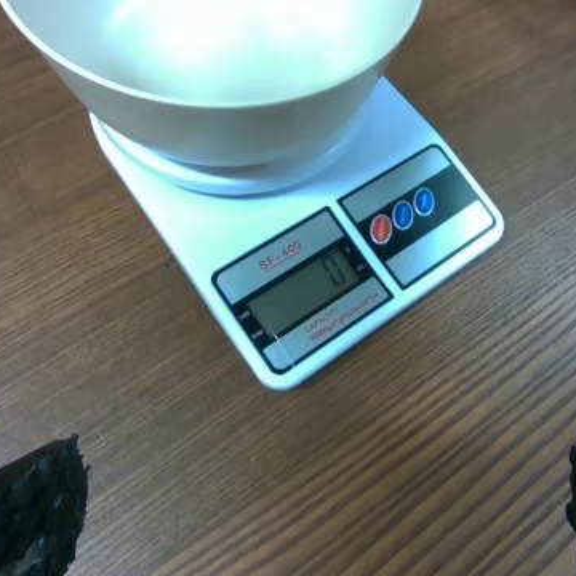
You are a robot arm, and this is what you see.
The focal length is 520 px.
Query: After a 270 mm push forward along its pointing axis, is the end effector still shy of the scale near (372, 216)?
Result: no
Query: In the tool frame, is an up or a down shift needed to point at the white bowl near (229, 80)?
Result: up
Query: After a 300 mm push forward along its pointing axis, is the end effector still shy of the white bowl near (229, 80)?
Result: no
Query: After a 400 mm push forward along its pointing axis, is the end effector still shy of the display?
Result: no
